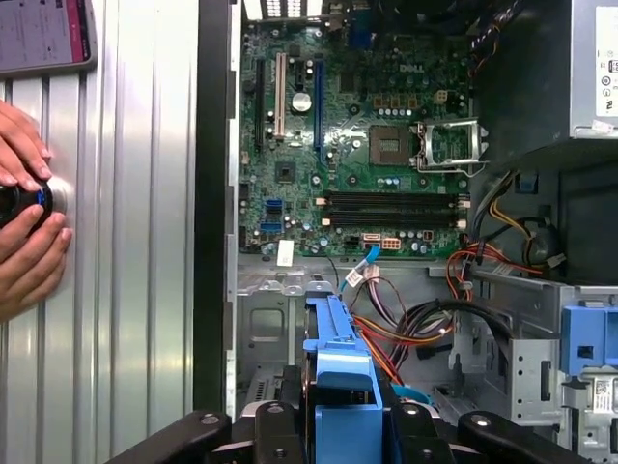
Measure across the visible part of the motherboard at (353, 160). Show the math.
Real size ~ 22.9 cm
Edges: (351, 256), (357, 36)
Size in pixels = sqrt((357 - 351)**2 + (256 - 36)**2) = 220 px
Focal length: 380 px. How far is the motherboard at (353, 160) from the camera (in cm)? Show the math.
Depth = focal length * real size / size in pixels = 380 * 22.9 / 220 = 39.6 cm
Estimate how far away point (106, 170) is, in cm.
41.0
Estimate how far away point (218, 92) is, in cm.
24.6
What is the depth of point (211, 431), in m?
0.097
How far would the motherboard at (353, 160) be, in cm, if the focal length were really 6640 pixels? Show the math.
Depth = focal length * real size / size in pixels = 6640 * 22.9 / 220 = 691.2 cm
